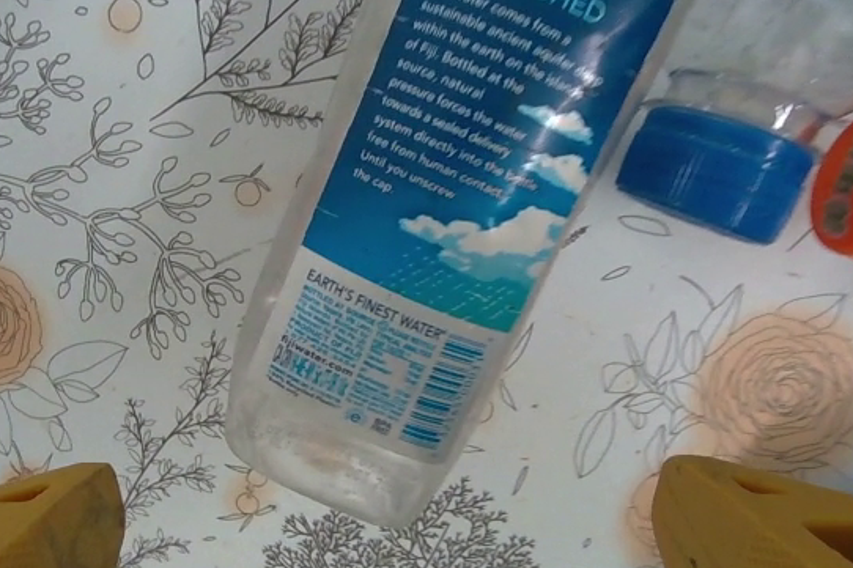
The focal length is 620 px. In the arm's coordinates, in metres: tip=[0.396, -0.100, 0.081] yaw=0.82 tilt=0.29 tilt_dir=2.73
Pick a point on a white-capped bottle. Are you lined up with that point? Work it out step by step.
White-capped bottle: at (528, 5)
Going straight down, the gripper lands at: (397, 441)
Error right in the picture ≈ 0.022 m
Error up in the picture ≈ 0.072 m
Picture right, in the arm's axes = (cos(yaw), sin(yaw)) = (cos(0.82), sin(0.82)) = (0.682, 0.731)
Picture up, in the arm's axes = (-sin(yaw), cos(yaw)) = (-0.731, 0.682)
Move = error right × picture right + error up × picture up = 0.022 × (0.682, 0.731) + 0.072 × (-0.731, 0.682) = (-0.038, 0.065) m
Target = tip + move = (0.396, -0.100) + (-0.038, 0.065) = (0.358, -0.035) m
Length of the move = √((-0.038)² + 0.065²) = 0.075 m
Lined up (within 0.02 m)? 0.075 ≥ 0.02, so no
